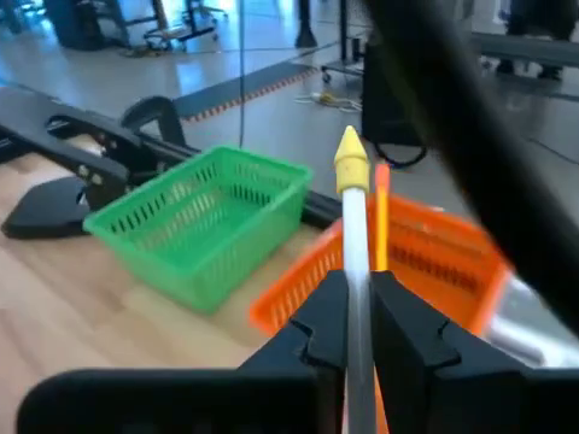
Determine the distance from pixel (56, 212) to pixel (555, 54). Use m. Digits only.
2.496
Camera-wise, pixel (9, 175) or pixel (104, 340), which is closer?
pixel (104, 340)
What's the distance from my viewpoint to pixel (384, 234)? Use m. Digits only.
0.271
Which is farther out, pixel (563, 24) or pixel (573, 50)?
pixel (563, 24)
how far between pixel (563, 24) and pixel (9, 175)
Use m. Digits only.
3.086
